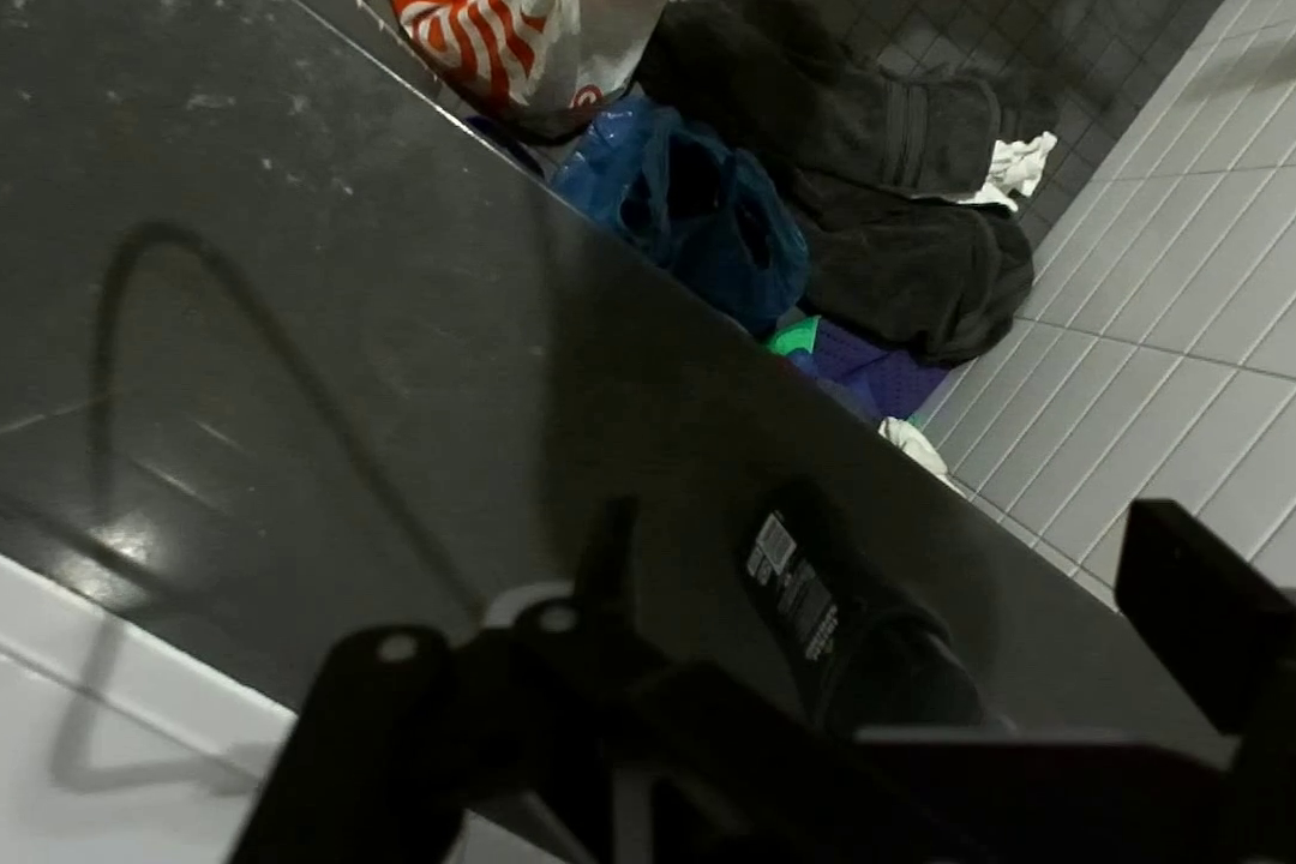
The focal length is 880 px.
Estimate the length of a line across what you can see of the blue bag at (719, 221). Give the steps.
Real size ≈ 34.0 cm
Edge pixels: (589, 129), (807, 283)
Apparent size = √((807 − 589)² + (283 − 129)²) = 267 px
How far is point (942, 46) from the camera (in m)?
1.289
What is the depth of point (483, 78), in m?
1.047
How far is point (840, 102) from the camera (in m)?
1.167
